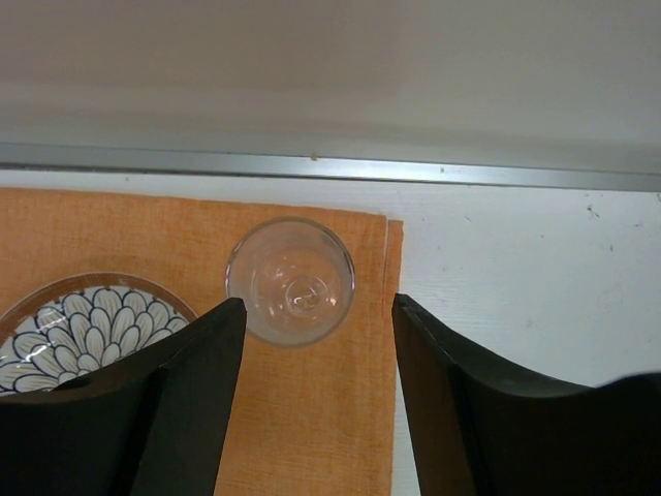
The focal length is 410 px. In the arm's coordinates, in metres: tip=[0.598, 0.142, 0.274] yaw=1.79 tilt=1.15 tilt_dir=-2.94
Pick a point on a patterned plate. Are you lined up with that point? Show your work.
Patterned plate: pixel (84, 322)
Where the gripper would land if lowered straight down: (315, 340)
Gap right in the picture: about -0.200 m
Gap up in the picture: about 0.014 m
Picture right, in the arm's axes = (cos(yaw), sin(yaw)) = (cos(1.79), sin(1.79)) = (-0.217, 0.976)
Picture up, in the arm's axes = (-sin(yaw), cos(yaw)) = (-0.976, -0.217)
Move = gap right * picture right + gap up * picture up = -0.200 * (-0.217, 0.976) + 0.014 * (-0.976, -0.217) = (0.030, -0.198) m
Target = tip + move = (0.598, 0.142) + (0.030, -0.198) = (0.628, -0.056) m
Length of the move = sqrt(0.030^2 + (-0.198)^2) = 0.200 m
Lined up (within 0.02 m)? 0.200 >= 0.02, so no
